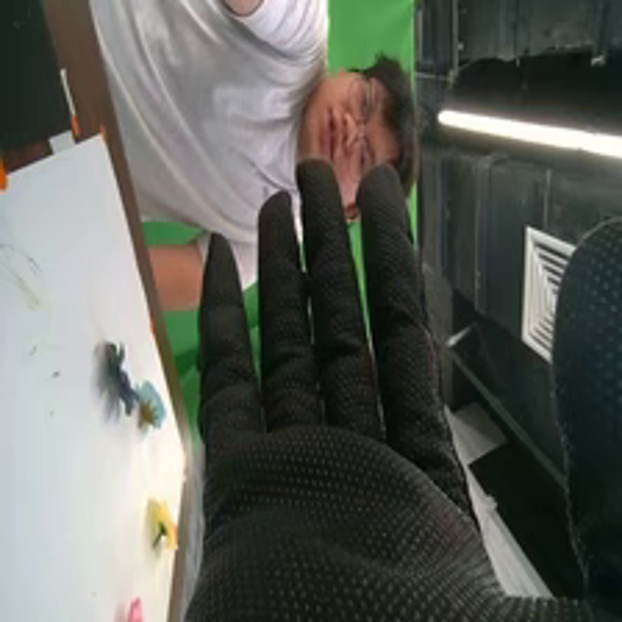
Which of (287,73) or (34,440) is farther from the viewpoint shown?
(287,73)

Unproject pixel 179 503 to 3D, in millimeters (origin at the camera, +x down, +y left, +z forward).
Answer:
(162, 199, 461)

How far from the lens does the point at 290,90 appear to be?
57.9 cm

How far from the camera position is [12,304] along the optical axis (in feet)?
0.670

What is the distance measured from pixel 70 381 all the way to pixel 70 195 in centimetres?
9.9

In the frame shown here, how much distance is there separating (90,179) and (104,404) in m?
0.131

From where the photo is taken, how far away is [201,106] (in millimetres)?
542

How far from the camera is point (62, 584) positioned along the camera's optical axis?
21.3 cm

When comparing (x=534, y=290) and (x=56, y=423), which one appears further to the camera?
(x=534, y=290)

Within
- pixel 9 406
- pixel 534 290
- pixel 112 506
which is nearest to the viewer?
pixel 9 406

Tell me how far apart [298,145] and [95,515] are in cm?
47.2

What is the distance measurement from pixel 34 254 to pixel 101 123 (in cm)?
16.6

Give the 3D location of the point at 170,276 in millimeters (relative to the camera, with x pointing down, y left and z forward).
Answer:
(-34, 269, 586)

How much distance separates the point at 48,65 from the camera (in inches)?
10.51

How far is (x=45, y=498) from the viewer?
210mm

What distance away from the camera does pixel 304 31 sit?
550mm

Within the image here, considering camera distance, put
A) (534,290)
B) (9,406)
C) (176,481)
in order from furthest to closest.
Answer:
(534,290)
(176,481)
(9,406)

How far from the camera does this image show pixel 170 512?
1.364ft

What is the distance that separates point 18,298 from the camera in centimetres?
21.0

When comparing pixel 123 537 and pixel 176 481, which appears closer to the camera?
pixel 123 537

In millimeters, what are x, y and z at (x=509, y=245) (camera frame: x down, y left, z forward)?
(-149, -822, 1312)

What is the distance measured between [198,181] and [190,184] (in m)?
0.015

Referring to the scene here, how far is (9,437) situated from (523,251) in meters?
1.488
